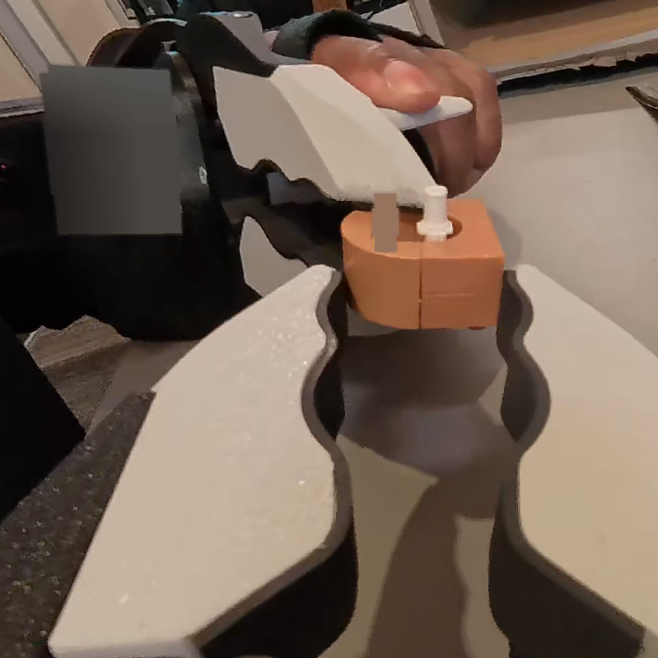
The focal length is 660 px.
Checking: how far is the surface at x=492, y=339 from my camera right now?
A. 8 centimetres B. 26 centimetres C. 15 centimetres
Answer: B
Can you measure the surface at x=12, y=497 to the surface at x=609, y=98?
A. 156 centimetres B. 76 centimetres C. 320 centimetres D. 37 centimetres
Answer: D
From where this photo was taken, how far away is the surface at x=345, y=487?
A. 8 centimetres B. 31 centimetres C. 16 centimetres
Answer: A
Can you tell me which is farther away, the surface at x=12, y=497 or the surface at x=609, y=98?
A. the surface at x=609, y=98 B. the surface at x=12, y=497
Answer: A
How far away does the surface at x=490, y=209 sit from the point where this was shot?
A. 34 centimetres B. 14 centimetres C. 52 centimetres D. 22 centimetres
Answer: A
Report the depth value at the surface at x=585, y=254.
A. 27 centimetres B. 13 centimetres C. 6 centimetres
Answer: A
I need to know if the surface at x=408, y=520 is closer than 30 centimetres to the camera.
A. No B. Yes
Answer: B
